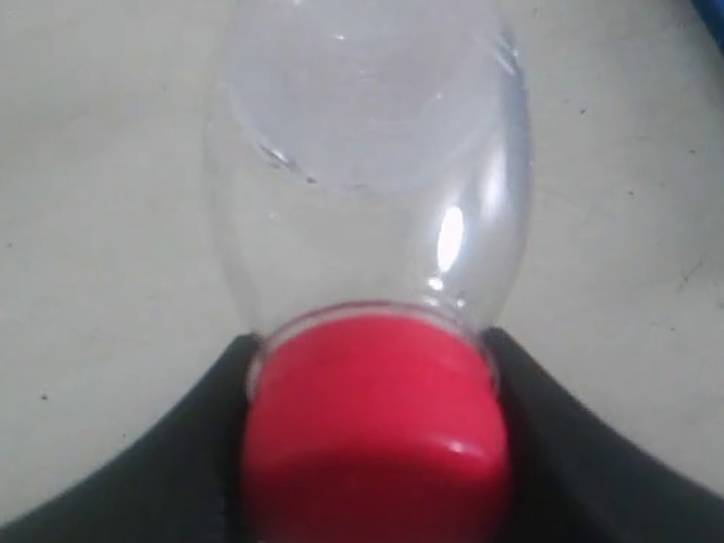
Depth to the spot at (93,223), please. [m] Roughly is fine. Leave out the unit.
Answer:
0.34
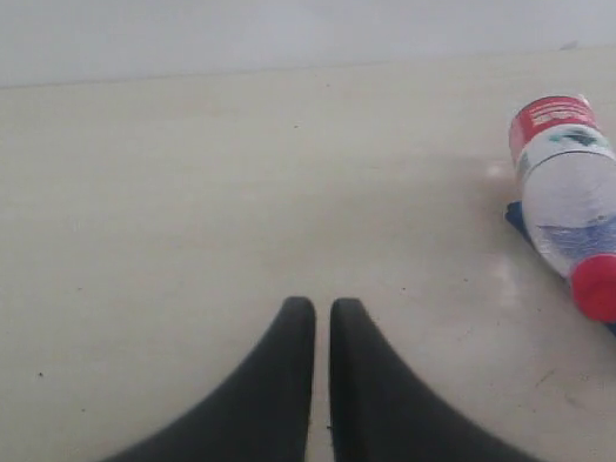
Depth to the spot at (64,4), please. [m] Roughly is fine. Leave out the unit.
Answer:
0.63
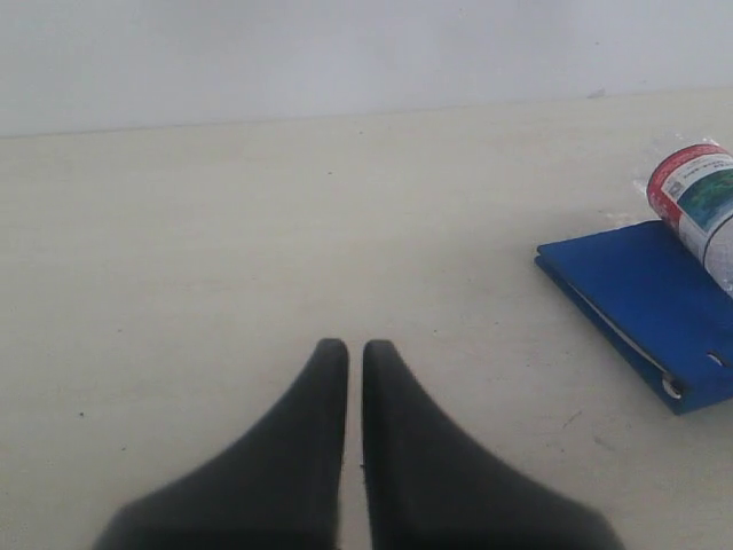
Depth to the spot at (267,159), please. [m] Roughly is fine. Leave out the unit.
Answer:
0.60
